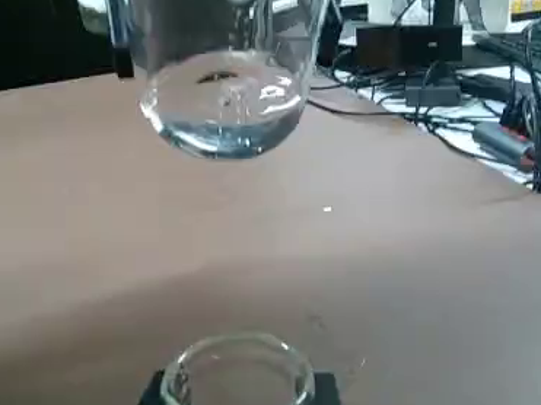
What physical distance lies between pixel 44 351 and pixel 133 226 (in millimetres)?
191

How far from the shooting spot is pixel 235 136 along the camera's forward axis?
26.2cm

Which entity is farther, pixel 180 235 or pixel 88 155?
pixel 88 155

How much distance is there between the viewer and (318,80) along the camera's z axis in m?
1.045

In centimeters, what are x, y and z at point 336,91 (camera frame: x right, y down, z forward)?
(11.4, -19.4, 98.2)

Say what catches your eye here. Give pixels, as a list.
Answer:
- little clear liquid (223, 104)

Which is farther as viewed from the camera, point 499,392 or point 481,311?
point 481,311

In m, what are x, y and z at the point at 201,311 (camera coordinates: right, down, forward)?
(-0.055, 0.087, 0.454)

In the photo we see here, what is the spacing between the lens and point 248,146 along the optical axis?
270mm

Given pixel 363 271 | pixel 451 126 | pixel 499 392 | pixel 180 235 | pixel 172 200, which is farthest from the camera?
pixel 451 126

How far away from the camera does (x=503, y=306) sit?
0.433 meters

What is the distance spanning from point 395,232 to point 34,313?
1.088 feet

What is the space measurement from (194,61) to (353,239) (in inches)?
13.18

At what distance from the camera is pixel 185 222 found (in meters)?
0.592

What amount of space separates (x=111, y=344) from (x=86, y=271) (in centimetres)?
11.3

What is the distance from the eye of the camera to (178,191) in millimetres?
660

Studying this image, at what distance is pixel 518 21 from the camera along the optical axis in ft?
4.781

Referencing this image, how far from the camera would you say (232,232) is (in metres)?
0.566
